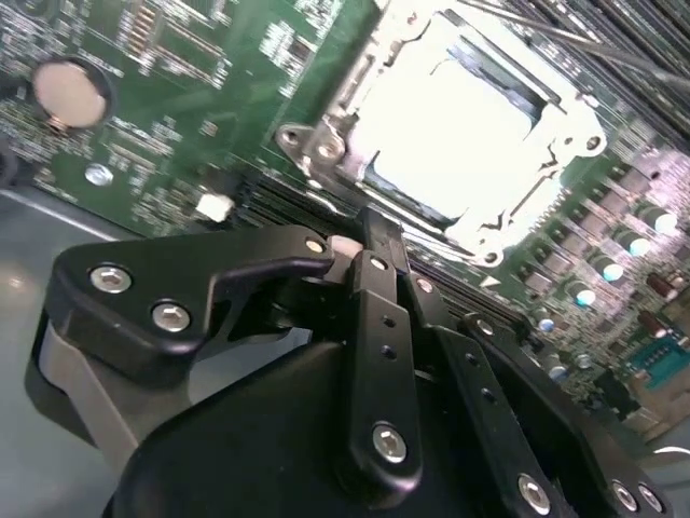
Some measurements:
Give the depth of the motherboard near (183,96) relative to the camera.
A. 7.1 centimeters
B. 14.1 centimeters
B
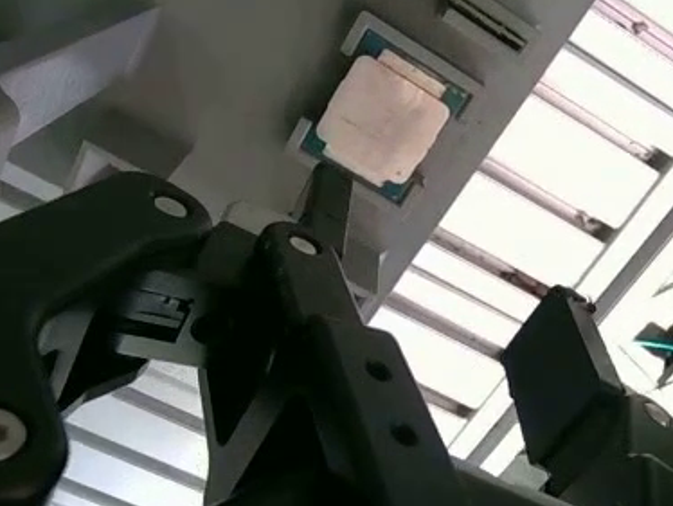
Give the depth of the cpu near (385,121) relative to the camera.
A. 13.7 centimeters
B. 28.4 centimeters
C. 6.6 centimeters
B
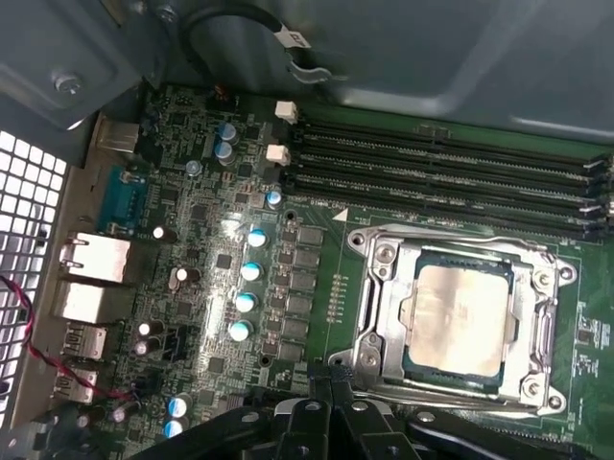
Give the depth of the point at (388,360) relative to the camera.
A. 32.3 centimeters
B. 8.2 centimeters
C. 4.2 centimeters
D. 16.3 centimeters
D
